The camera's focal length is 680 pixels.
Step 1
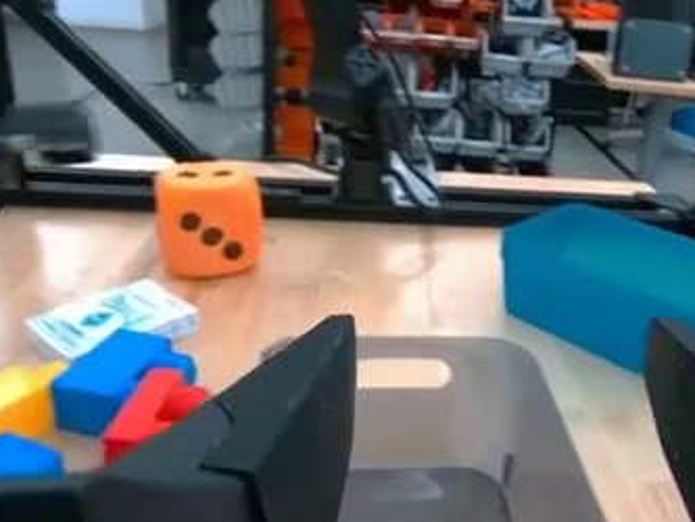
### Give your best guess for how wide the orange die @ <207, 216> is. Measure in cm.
8.1 centimetres.

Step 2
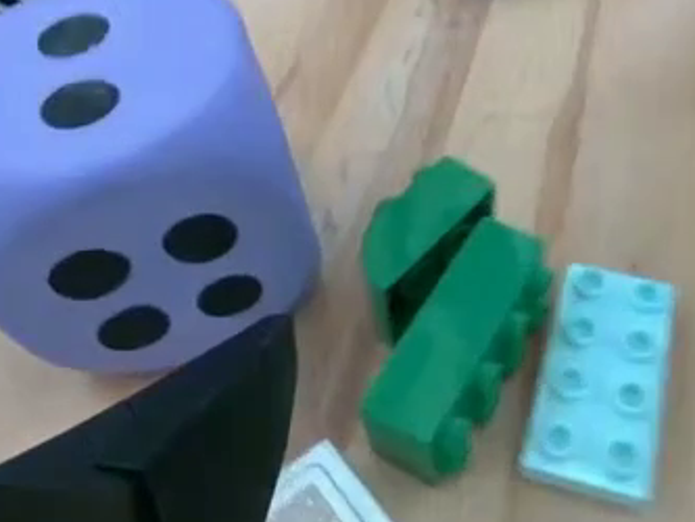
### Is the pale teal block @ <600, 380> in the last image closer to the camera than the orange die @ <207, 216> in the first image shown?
Yes.

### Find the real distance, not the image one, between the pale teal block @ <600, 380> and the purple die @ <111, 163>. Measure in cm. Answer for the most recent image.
13.1 centimetres.

